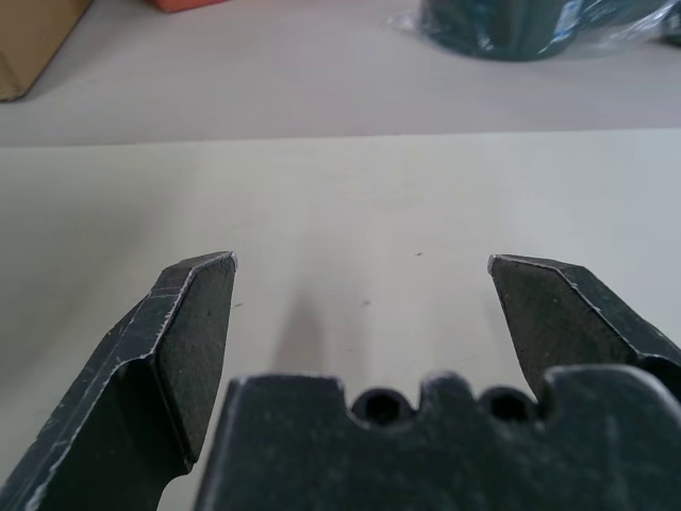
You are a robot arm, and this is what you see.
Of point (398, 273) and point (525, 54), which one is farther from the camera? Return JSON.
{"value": "point (525, 54)"}
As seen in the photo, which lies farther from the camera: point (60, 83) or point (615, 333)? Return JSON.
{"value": "point (60, 83)"}
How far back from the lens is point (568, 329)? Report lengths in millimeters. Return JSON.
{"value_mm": 72}
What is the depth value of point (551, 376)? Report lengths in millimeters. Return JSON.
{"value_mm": 54}
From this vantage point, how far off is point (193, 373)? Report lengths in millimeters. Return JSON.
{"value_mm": 70}
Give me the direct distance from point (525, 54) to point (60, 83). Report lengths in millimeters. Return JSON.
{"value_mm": 287}
